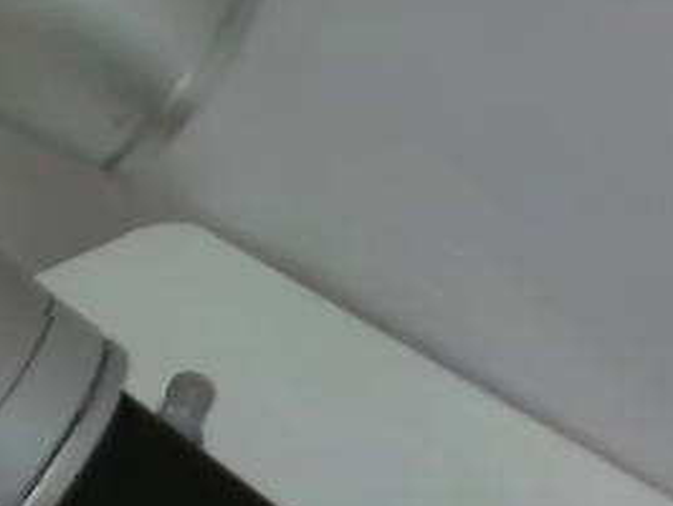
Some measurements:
The estimated depth of the spot at pixel (451, 413) from the camera is 0.612 m.
From the camera's viewpoint, the farther of the spot at pixel (137, 368) and the spot at pixel (664, 44) is the spot at pixel (137, 368).
The spot at pixel (648, 418) sits 0.539 m from the camera.
